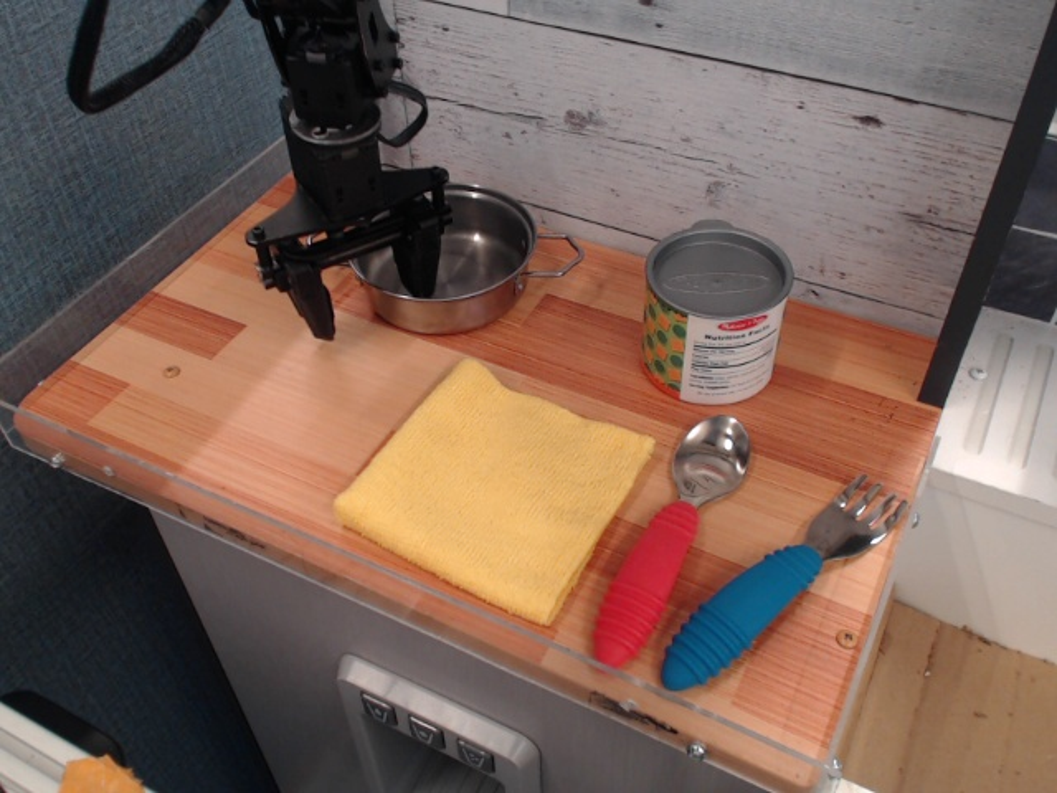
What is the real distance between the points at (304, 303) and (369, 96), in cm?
10.3
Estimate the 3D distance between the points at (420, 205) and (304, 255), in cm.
6.3
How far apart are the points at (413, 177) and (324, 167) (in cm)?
5.8
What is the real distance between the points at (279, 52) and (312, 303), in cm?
11.7
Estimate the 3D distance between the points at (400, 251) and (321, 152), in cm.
9.1
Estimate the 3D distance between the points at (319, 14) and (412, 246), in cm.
13.8
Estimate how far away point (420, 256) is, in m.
0.501
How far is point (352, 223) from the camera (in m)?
0.469
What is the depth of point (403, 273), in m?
0.531
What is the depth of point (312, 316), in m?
0.488
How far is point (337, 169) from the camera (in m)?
0.448
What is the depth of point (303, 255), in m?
0.471
